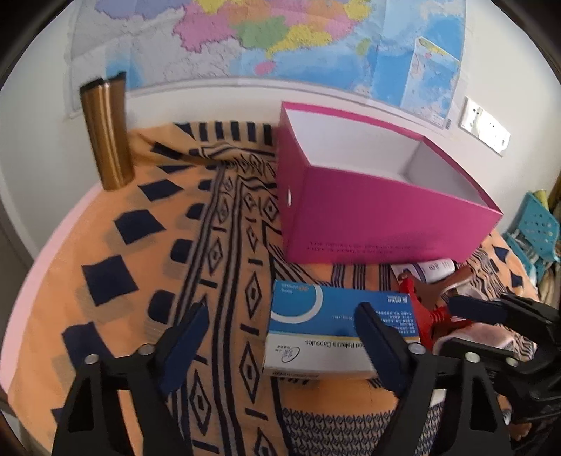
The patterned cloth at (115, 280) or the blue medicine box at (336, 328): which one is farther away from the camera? The patterned cloth.
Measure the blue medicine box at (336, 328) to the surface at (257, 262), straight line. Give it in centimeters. Approximately 10.6 cm.
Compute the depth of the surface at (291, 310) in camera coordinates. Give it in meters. Approximately 0.129 m.
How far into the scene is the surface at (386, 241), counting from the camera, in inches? Approximately 7.7 in.
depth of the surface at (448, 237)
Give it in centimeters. Approximately 19.6 cm.
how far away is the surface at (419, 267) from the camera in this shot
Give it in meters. Approximately 0.212 m.
